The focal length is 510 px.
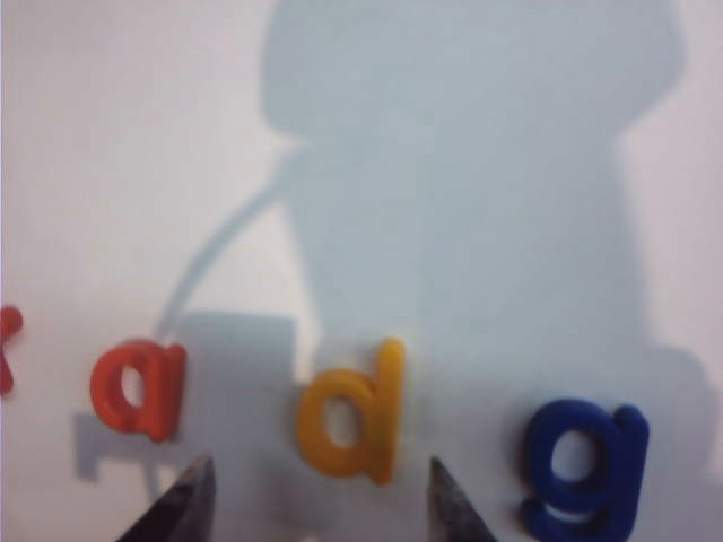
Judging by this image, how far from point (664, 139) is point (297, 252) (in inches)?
3.08

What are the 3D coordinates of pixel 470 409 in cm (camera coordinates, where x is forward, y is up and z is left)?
(11.5, -3.1, -2.3)

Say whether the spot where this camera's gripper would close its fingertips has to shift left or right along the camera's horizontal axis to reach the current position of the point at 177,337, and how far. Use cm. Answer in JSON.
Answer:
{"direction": "left", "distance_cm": 3.7}

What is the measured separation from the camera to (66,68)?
0.12 metres

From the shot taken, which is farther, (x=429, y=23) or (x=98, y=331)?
(x=98, y=331)

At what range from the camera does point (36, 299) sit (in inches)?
5.09

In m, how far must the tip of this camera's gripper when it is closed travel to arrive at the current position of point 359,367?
0.03

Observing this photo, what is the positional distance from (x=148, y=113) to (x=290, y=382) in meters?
0.07

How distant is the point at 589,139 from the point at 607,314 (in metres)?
0.04

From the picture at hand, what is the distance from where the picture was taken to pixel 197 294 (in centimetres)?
12.2

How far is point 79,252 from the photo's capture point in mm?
125

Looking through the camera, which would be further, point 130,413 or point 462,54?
point 130,413

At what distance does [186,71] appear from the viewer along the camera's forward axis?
0.11 meters

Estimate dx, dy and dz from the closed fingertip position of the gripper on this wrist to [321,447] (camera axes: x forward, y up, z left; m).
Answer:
(0.024, -0.004, 0.002)

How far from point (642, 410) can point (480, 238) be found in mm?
50

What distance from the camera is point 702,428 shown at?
0.11 m

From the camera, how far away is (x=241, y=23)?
110 mm

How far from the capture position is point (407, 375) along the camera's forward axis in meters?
0.12

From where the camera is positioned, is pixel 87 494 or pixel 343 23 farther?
pixel 87 494

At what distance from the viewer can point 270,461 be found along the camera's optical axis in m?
0.12

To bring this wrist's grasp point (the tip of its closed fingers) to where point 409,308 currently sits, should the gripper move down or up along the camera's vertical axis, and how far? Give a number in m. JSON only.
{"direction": "up", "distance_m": 0.028}

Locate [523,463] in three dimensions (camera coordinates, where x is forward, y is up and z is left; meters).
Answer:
(0.114, -0.043, -0.034)

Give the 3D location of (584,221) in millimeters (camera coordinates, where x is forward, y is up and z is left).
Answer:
(105, 10, -44)

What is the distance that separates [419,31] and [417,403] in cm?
8.0
